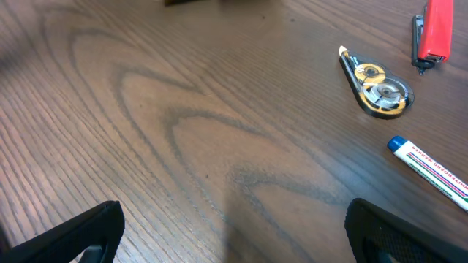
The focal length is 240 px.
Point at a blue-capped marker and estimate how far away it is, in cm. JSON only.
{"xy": [437, 175], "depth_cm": 18.0}
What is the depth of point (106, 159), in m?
0.21
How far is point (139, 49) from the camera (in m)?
0.29
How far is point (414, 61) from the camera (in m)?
0.25
